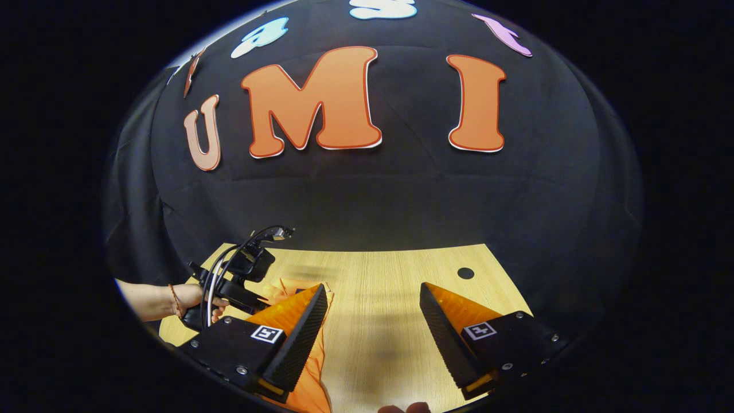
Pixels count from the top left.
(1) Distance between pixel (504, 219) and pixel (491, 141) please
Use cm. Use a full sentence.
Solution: The vector from pixel (504, 219) to pixel (491, 141) has a length of 28.8 cm.
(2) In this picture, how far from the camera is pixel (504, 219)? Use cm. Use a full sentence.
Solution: From where the picture was taken, pixel (504, 219) is about 46.2 cm away.
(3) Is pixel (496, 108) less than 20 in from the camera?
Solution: Yep.
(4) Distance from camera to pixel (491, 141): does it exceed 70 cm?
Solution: Nope.
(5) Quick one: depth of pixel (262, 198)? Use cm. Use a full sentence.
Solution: Relative to the camera, pixel (262, 198) sits at a depth of 51.0 cm.
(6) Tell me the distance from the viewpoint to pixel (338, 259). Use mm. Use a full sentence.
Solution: The z-distance from the camera to pixel (338, 259) is 584 mm.
